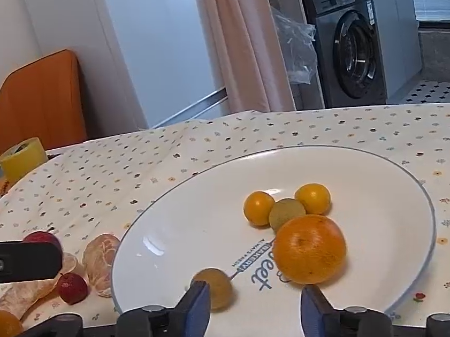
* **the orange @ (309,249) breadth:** 43 millimetres
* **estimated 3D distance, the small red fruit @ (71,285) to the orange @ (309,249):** 186 millimetres
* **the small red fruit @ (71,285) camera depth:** 281 millimetres
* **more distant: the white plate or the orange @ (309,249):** the white plate
